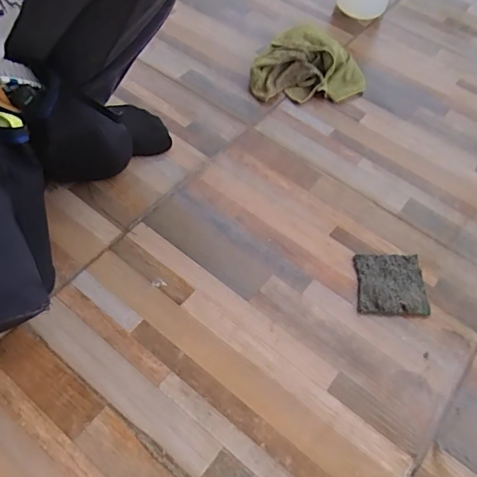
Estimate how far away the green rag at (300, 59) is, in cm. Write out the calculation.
Opposite edges: (249, 79), (365, 79)
Actual span: about 18.6 cm
Span in the image = 365 - 249 = 116 px
Focal length: about 440 px
Depth = focal length * actual span / span in the image = 440 * 18.6 / 116 = 70.6 cm
